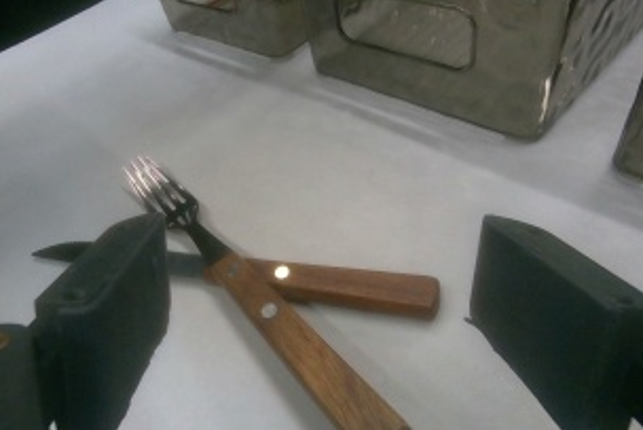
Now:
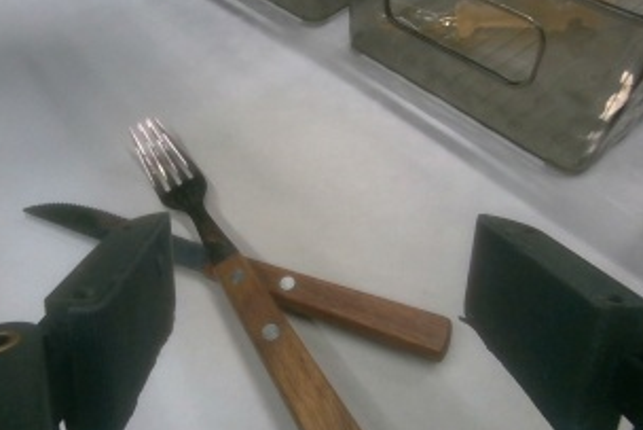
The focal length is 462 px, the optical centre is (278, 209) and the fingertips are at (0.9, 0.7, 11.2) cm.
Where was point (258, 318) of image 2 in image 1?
[256, 301]
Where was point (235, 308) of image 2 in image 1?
[235, 298]
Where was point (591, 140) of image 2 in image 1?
[540, 109]
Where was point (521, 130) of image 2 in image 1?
[479, 112]
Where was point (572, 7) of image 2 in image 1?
out of view
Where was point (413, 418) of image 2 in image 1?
[416, 374]
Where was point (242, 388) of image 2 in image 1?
[251, 375]
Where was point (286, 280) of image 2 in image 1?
[280, 270]
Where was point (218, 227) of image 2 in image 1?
[214, 236]
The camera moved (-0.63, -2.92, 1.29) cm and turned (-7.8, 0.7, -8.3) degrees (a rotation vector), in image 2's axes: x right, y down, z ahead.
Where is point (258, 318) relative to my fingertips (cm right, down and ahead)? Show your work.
Same point in image 1: (256, 301)
Lens distortion: small
Corrected for the turn = (256, 301) rotated by (7.8, -0.7, 8.3) degrees = (242, 233)
Disparity in y = 233 - 318 = -85 px
Pixels from centre = 233 - 209 = 24 px
Depth = (focal length * move down - pixels from centre * move ahead) / disparity = (462 * (-2.92) - 24 * 1.29) / (-85) = (-1349.04 - 30.96) / (-85) = -1380 / (-85) = 16.2 cm
Right of the camera = (x - centre x) * depth / focal length = (258 - 278) * 16.2 / 462 = -0.7 cm
Down from the camera = (y - centre y) * depth / focal length = (318 - 209) * 16.2 / 462 = 3.8 cm
From the fingertips = (right, down, depth) - fingertips = (-0.7, 3.8, 16.2) - (0.9, 0.7, 11.2) = (-1.6, 3.1, 5.0) cm
Between the fingers? no
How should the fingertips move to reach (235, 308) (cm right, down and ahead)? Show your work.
Same point in image 1: (235, 298)
Lens distortion: small
Corrected for the turn = (235, 298) rotated by (7.8, -0.7, 8.3) degrees = (222, 227)
Disparity in y = 227 - 308 = -81 px
Pixels from centre = 227 - 209 = 18 px
Depth = (focal length * move down - pixels from centre * move ahead) / disparity = (462 * (-2.92) - 18 * 1.29) / (-81) = (-1349.04 - 23.22) / (-81) = -1372.26 / (-81) = 16.9 cm
Right of the camera = (x - centre x) * depth / focal length = (235 - 278) * 16.9 / 462 = -1.6 cm
Down from the camera = (y - centre y) * depth / focal length = (308 - 209) * 16.9 / 462 = 3.6 cm
From the fingertips = (right, down, depth) - fingertips = (-1.6, 3.6, 16.9) - (0.9, 0.7, 11.2) = (-2.5, 2.9, 5.7) cm
Between the fingers? no
